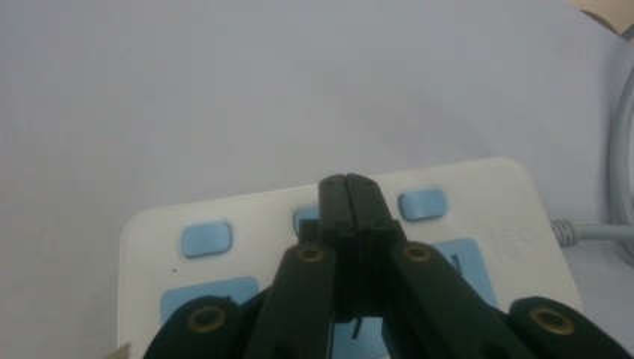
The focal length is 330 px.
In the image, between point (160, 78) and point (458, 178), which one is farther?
point (160, 78)

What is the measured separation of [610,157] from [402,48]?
0.13 m

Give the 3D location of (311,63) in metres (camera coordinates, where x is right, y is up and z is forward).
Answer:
(-0.003, 0.067, 0.187)

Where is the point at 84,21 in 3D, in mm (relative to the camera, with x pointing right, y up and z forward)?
(-137, 93, 190)

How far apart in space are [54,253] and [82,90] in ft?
0.28

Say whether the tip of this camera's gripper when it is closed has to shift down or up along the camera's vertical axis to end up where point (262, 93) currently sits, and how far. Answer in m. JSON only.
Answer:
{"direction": "up", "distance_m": 0.054}

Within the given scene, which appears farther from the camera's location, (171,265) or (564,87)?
(564,87)

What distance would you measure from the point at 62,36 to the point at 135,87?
0.190 ft

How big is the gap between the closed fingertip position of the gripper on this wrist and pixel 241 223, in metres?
0.04

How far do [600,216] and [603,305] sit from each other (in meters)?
0.04

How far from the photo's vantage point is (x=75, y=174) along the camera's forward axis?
158 mm

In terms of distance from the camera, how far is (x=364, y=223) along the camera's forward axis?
0.08 m

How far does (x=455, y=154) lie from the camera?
172 mm

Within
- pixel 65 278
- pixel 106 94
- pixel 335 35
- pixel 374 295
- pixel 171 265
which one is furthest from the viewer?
pixel 335 35

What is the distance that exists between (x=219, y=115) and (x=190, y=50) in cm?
4.8

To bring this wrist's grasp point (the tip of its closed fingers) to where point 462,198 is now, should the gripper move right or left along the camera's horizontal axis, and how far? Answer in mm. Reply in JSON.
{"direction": "right", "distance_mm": 50}

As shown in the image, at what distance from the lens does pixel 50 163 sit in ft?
0.52

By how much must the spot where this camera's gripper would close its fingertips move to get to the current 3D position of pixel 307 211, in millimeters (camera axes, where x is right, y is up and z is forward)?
(-12, -6, 14)

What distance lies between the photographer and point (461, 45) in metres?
0.20

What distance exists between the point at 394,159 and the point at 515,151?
2.64 inches

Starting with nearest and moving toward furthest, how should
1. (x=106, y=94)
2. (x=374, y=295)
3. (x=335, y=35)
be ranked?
(x=374, y=295) → (x=106, y=94) → (x=335, y=35)

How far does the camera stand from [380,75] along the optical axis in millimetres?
187

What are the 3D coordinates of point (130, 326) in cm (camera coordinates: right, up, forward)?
(-6.3, -5.0, 11.0)

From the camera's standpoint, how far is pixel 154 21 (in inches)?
7.57

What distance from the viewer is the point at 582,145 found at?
177mm

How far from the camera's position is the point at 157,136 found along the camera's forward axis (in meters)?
0.17
